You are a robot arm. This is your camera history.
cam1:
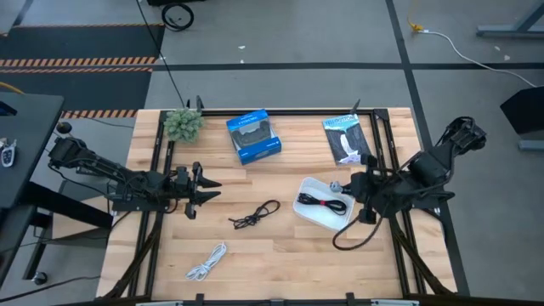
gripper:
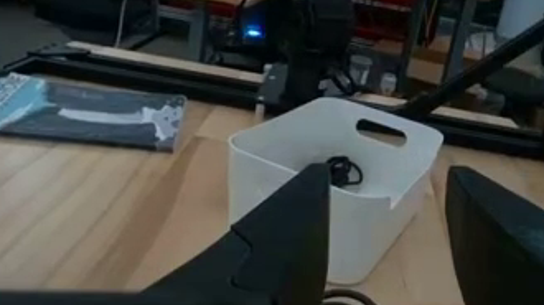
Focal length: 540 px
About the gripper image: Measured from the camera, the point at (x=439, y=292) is 42 cm away.
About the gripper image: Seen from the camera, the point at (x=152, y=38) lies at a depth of 351 cm.
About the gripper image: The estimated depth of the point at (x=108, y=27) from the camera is 338 cm.
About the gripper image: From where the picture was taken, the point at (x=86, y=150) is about 57 cm away.
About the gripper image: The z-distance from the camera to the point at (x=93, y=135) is 60 cm.
